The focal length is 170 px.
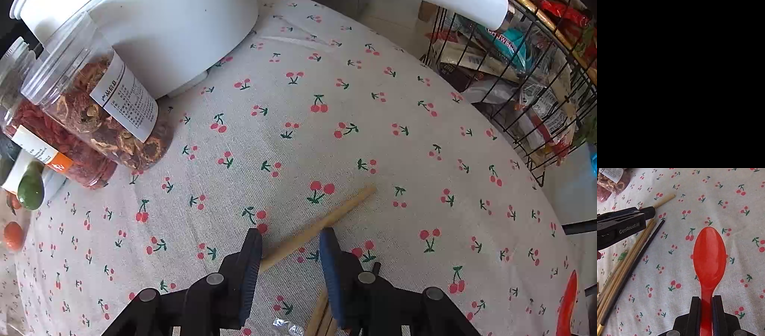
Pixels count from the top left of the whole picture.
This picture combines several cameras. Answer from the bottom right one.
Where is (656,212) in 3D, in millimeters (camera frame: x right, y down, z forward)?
(-40, -64, 270)

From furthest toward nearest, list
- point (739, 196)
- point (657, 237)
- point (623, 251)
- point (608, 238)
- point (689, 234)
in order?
point (623, 251) > point (657, 237) > point (689, 234) > point (739, 196) > point (608, 238)

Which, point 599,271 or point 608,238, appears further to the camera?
point 599,271

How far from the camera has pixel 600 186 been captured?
1.155 ft

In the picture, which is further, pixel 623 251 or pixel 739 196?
pixel 623 251

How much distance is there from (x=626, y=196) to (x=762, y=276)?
0.303 m

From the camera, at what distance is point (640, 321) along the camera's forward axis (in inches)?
8.72

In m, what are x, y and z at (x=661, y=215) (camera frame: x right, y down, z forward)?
(-0.031, -0.057, 0.263)

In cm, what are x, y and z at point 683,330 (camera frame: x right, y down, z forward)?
(0.0, 3.6, 7.3)

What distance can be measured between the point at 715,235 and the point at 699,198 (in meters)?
0.143

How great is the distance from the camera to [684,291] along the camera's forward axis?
0.199 metres

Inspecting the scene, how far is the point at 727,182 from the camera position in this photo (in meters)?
0.214

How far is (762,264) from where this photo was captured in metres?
0.158

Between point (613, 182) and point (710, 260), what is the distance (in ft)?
1.057

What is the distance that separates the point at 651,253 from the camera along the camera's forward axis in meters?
0.248

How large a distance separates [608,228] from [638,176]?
0.231 meters

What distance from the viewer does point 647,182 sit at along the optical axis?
1.025ft

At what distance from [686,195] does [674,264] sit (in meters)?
0.106

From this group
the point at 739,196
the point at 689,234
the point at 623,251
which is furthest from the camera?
the point at 623,251

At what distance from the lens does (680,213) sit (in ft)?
0.795

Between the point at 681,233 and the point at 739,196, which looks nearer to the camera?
the point at 739,196

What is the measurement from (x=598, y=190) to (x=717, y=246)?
368 mm

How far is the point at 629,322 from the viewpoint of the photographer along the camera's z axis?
9.13 inches
